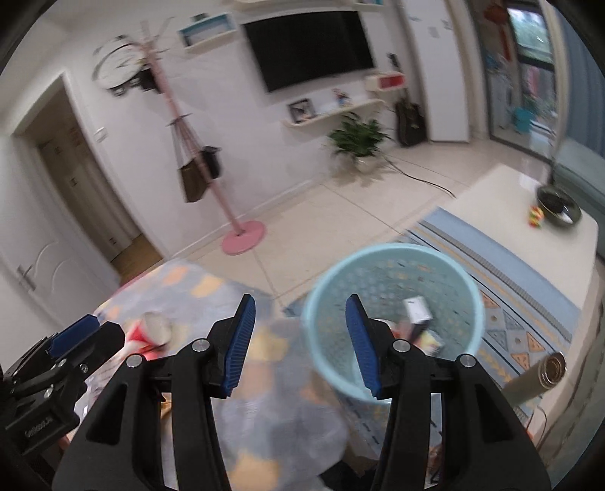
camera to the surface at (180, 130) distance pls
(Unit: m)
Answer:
I'd say 1.15 metres.
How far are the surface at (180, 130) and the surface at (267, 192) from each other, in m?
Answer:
About 0.87 metres, straight-line.
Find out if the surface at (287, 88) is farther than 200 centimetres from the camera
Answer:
No
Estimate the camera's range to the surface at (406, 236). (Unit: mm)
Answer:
Depth: 717 millimetres.
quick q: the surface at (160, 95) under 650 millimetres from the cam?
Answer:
No
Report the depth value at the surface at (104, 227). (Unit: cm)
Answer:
About 228 centimetres from the camera.
